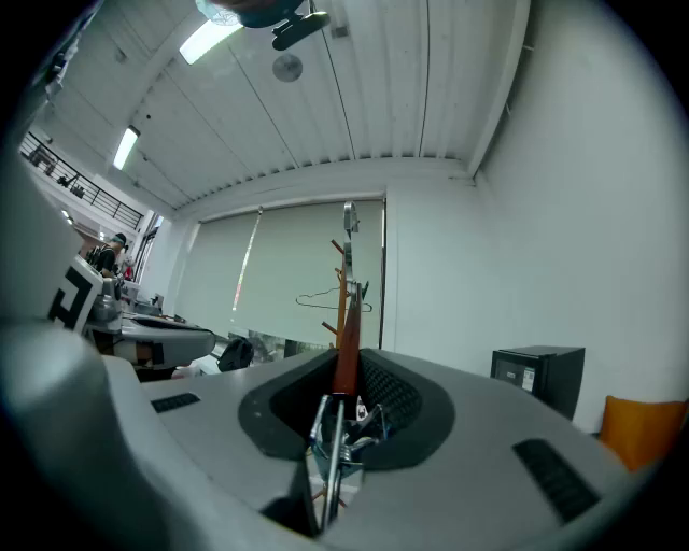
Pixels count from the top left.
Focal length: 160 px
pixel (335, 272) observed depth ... 1.65 m
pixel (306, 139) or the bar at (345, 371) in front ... the bar at (345, 371)
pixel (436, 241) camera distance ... 1.33 m
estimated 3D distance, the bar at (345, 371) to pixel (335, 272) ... 1.56 m
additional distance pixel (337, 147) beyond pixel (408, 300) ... 0.37 m
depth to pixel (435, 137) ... 1.28 m
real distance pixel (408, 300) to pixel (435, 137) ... 1.69 m
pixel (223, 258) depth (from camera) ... 2.13 m
